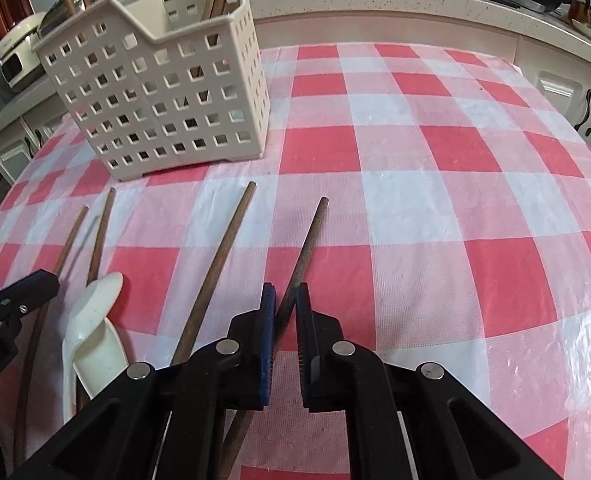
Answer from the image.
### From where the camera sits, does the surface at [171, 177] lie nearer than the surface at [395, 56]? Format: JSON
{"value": true}

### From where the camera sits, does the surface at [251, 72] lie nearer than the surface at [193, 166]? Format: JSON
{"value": true}

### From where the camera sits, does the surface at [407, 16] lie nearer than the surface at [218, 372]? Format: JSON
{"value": false}

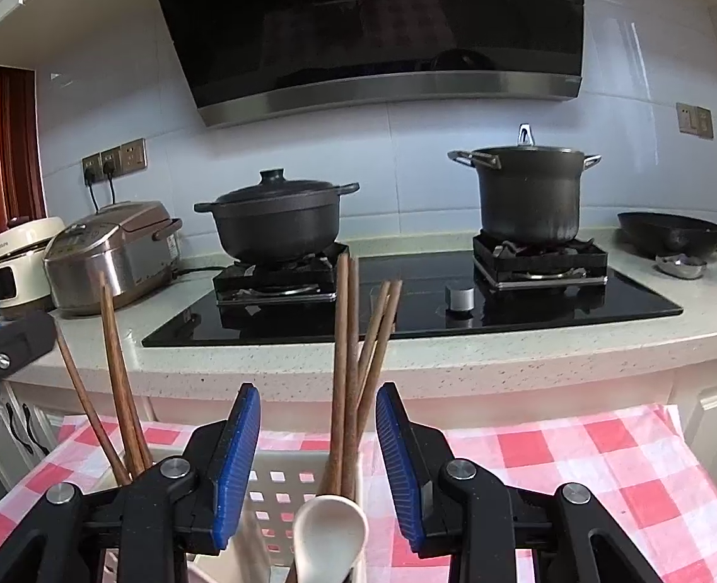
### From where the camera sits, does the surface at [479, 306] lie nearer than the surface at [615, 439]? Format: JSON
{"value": false}

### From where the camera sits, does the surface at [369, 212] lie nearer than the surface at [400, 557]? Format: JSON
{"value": false}

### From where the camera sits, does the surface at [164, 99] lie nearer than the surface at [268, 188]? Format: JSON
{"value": false}

